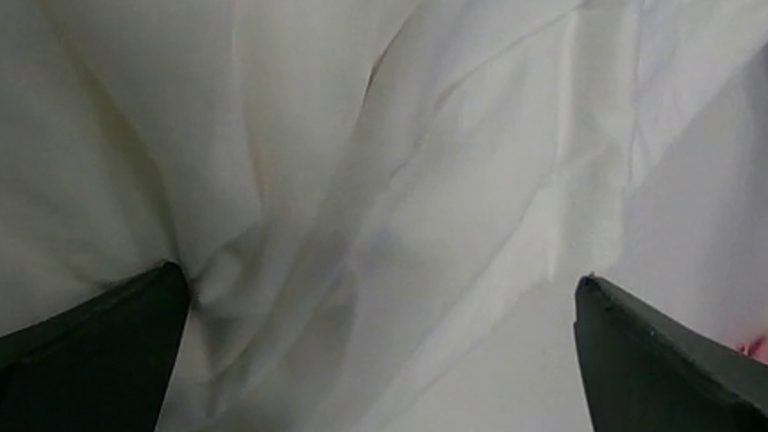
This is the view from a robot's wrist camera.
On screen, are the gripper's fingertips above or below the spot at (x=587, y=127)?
below
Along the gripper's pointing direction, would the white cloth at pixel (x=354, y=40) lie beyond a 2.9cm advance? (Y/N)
Y
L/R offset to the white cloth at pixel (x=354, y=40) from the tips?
0.6cm left
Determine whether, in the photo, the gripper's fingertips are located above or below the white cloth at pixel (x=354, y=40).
below
